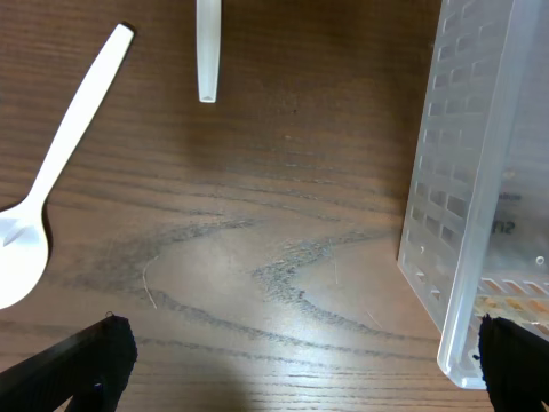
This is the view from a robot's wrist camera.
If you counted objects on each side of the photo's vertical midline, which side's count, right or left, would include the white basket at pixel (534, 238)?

Right

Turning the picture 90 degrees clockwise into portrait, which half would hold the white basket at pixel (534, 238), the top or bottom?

Bottom

